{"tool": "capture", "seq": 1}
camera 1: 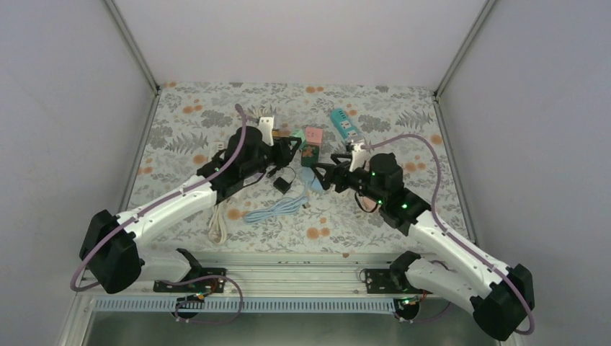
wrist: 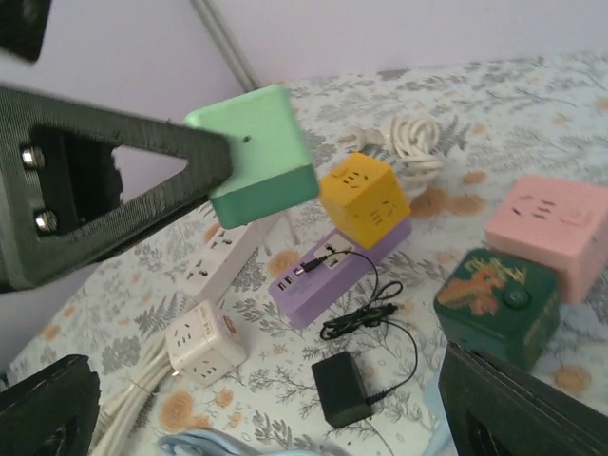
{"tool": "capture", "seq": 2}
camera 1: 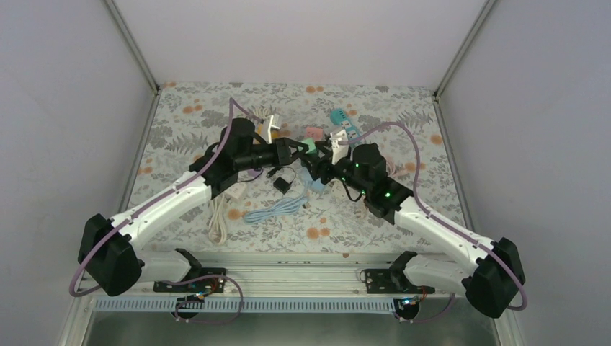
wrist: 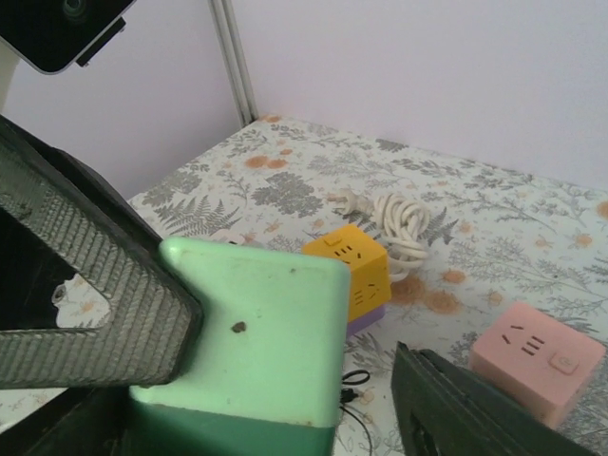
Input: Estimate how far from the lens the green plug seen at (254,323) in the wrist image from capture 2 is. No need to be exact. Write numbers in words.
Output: eight centimetres
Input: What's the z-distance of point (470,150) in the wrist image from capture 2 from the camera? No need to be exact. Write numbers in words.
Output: sixty centimetres
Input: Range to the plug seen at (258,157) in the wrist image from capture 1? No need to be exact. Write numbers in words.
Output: fifteen centimetres
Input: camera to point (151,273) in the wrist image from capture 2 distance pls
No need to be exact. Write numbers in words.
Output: seven centimetres
